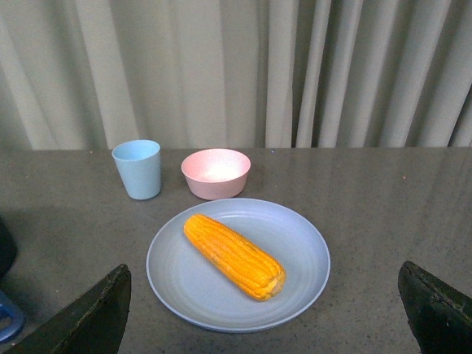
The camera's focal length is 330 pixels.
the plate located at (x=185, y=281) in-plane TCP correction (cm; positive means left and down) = (+7.1, +20.9)
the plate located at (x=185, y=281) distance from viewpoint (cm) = 38.6
